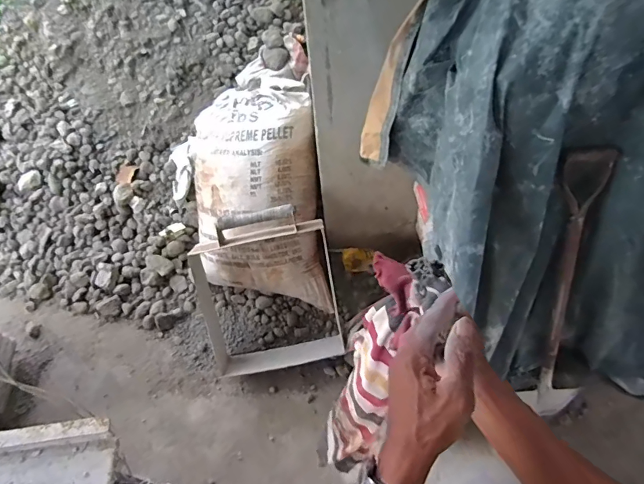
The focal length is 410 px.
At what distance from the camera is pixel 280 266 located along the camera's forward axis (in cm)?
153.2

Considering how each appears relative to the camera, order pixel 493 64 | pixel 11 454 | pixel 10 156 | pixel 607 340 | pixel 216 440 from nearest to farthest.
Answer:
pixel 11 454 → pixel 493 64 → pixel 607 340 → pixel 216 440 → pixel 10 156

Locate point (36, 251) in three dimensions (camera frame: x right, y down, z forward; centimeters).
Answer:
(-131.4, 4.7, 196.2)

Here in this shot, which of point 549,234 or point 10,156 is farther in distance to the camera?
point 10,156

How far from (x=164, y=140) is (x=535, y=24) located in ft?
5.32

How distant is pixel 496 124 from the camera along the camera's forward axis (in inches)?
34.90

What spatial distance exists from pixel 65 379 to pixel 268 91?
4.491ft

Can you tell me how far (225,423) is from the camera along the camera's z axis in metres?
1.49

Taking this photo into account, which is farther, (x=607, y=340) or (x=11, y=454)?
(x=607, y=340)

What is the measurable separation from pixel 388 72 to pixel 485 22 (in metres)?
0.31

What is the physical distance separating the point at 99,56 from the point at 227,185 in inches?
41.62

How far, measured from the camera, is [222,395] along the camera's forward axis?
1.54m

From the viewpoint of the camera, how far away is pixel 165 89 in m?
1.91

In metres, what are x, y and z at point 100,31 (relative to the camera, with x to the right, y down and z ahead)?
(-0.990, -0.940, 1.948)

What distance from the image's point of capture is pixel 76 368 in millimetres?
1679

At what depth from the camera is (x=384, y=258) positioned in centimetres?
59.7

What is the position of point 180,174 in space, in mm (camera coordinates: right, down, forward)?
(-627, -298, 1881)

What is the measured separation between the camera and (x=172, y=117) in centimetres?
193.2

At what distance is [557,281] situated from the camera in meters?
1.12

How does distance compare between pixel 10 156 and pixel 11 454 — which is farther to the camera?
pixel 10 156

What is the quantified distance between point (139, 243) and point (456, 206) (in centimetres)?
143.1

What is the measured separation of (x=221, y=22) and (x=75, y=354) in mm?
1538

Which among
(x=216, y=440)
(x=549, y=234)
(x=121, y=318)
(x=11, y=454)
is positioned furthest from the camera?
(x=121, y=318)
